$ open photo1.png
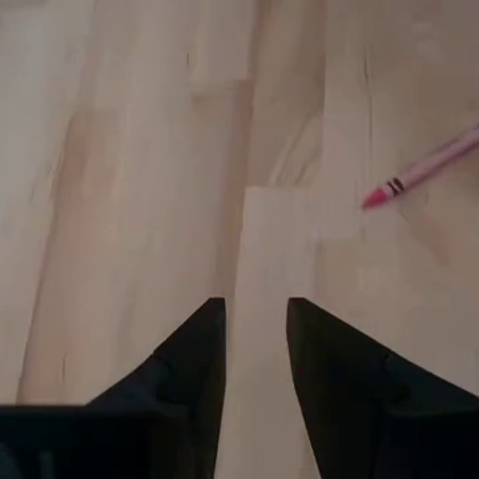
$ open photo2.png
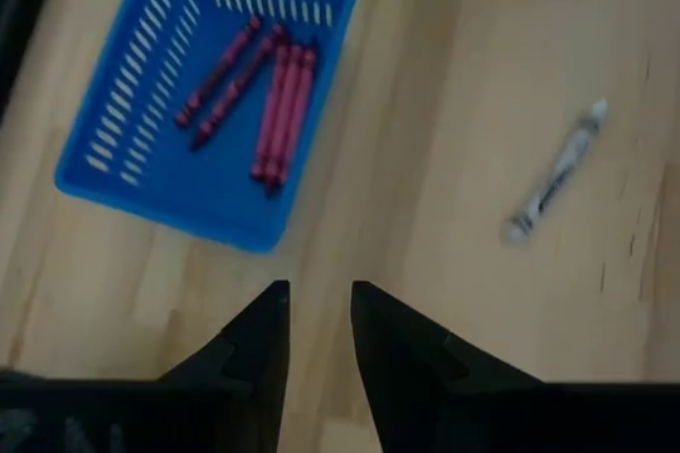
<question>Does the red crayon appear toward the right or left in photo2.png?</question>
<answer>Left.</answer>
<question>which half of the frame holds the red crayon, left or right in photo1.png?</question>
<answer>Right.</answer>
